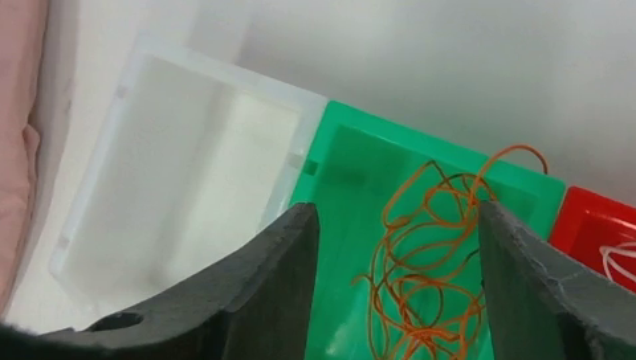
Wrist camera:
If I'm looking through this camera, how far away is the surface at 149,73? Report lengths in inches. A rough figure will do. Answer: 13 in.
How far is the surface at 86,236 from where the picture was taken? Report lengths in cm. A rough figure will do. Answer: 34 cm.
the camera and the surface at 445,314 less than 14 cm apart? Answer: No.
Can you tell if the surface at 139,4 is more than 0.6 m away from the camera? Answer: No.
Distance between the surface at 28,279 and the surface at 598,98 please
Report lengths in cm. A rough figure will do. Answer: 41 cm.
